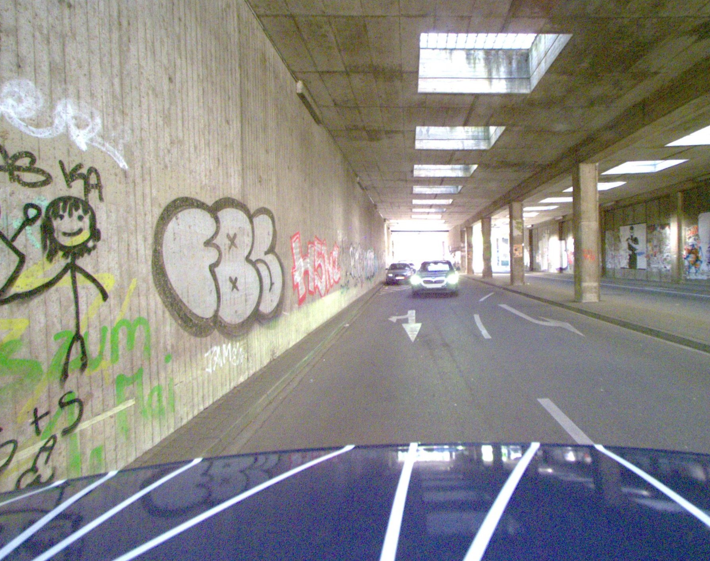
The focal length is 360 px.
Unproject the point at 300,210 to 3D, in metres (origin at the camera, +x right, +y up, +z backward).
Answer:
(-0.98, 1.38, -7.23)

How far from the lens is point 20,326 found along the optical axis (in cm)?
232

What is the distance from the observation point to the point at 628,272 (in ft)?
64.2

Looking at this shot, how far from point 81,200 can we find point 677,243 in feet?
70.8

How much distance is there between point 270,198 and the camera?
18.9 ft

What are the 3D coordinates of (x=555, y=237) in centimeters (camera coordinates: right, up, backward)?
(1867, 394, -3060)

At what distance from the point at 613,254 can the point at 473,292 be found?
41.8 feet

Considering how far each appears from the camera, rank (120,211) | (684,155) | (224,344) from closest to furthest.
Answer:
(120,211), (224,344), (684,155)

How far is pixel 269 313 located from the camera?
18.7 feet

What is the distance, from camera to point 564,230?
2855 cm

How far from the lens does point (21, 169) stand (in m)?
2.30

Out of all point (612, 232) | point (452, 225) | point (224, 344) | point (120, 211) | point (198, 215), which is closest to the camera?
point (120, 211)

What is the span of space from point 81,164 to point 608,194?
71.8 ft

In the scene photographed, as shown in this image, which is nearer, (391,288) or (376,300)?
(376,300)

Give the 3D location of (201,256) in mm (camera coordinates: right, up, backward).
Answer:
(-1502, 249, -3956)

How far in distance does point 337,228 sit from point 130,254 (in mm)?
7840

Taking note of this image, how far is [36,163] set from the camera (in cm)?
239

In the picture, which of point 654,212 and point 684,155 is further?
point 654,212

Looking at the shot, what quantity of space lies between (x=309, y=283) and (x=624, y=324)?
22.0 feet

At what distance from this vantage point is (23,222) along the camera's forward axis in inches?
91.4

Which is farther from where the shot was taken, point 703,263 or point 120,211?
point 703,263

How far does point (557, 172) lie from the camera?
1084 centimetres

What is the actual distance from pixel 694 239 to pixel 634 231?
4627mm
